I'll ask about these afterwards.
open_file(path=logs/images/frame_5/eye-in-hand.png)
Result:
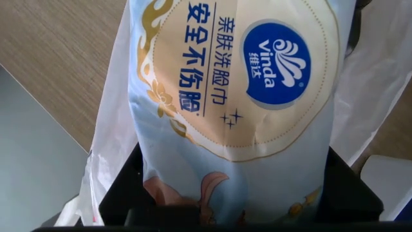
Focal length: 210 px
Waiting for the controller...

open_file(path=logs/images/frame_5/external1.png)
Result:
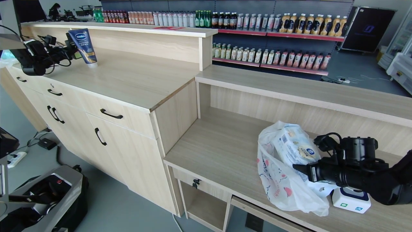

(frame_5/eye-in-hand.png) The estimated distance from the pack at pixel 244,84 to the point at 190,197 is 4.0 centimetres.
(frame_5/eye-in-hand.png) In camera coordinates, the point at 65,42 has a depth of 22.3 centimetres.
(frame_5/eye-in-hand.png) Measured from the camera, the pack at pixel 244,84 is 6.3 centimetres away.
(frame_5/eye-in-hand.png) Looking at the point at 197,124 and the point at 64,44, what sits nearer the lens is the point at 197,124.
